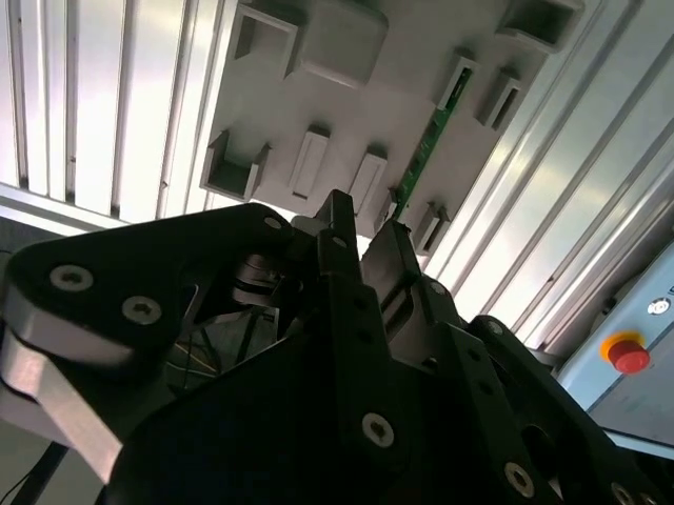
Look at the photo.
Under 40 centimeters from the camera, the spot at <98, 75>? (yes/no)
Yes
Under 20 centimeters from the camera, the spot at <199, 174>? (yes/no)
No
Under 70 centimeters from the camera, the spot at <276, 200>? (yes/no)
Yes
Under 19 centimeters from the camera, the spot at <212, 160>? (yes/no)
No
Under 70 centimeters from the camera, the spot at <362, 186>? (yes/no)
Yes
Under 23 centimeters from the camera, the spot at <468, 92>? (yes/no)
No
